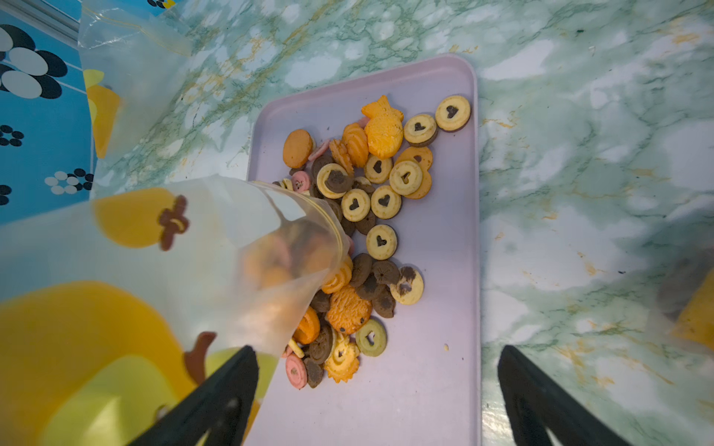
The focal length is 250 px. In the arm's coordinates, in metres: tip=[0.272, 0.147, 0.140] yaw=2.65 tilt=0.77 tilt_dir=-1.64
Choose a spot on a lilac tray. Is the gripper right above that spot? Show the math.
Lilac tray: pixel (410, 400)
Going straight down, the gripper lands at: (428, 316)
Error right in the picture ≈ -0.018 m
Error up in the picture ≈ -0.062 m
Picture right, in the arm's axes = (cos(yaw), sin(yaw)) = (cos(2.65), sin(2.65)) = (-0.882, 0.472)
Picture up, in the arm's axes = (-sin(yaw), cos(yaw)) = (-0.472, -0.882)
Move = error right · picture right + error up · picture up = -0.018 · (-0.882, 0.472) + (-0.062) · (-0.472, -0.882) = (0.045, 0.046) m
Goal = tip + move = (0.272, 0.147) + (0.045, 0.046) = (0.317, 0.193) m
Length of the move = √(0.045² + 0.046²) = 0.064 m
Lined up (within 0.02 m)? 0.064 ≥ 0.02, so no
